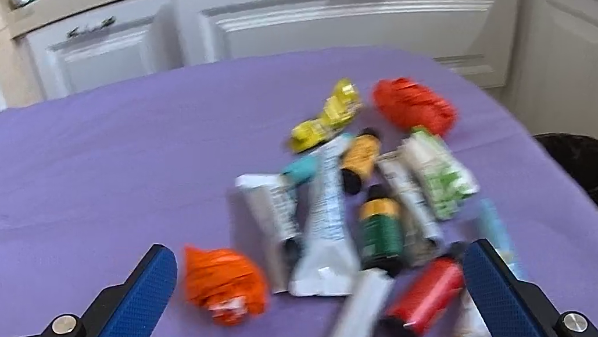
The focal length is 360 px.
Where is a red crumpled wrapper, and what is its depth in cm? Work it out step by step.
Location: (414, 105)
Opposite edges: (402, 131), (423, 85)
Size in pixels = √((423 - 402)² + (131 - 85)²) = 51 px
Physical size ≈ 4.6 cm
Depth = focal length · physical size / size in pixels = 360 · 4.6 / 51 = 32.5 cm
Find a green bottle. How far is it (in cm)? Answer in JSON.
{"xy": [379, 231], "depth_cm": 20.7}
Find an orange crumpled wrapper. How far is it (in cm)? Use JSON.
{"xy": [225, 283], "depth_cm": 16.6}
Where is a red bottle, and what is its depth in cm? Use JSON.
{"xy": [423, 300], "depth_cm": 16.5}
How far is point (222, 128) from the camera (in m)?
0.356
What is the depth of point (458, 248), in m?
0.194
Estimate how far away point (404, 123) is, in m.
0.309
